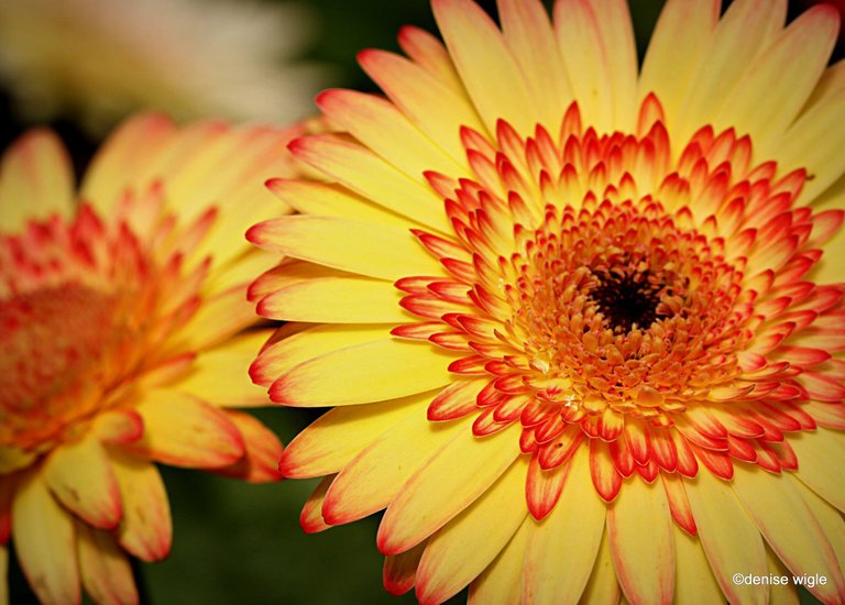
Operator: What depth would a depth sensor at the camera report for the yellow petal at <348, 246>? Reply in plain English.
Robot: Judging by eye, the yellow petal at <348, 246> is 16.7 cm from the camera.
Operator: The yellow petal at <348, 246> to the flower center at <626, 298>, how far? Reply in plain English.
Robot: Measured point to point, the yellow petal at <348, 246> and the flower center at <626, 298> are 4.0 cm apart.
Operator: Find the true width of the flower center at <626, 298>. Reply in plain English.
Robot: The width across the flower center at <626, 298> works out to 1.0 cm.
